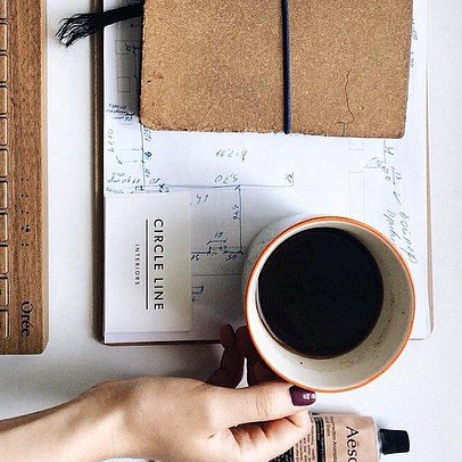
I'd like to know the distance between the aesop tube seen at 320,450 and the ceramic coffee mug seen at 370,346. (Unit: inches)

4 inches

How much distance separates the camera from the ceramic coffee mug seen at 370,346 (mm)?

637 millimeters

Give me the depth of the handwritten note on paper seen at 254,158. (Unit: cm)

70 centimeters

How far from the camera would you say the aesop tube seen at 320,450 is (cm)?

69 centimeters

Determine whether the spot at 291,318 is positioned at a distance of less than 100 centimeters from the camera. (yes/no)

yes

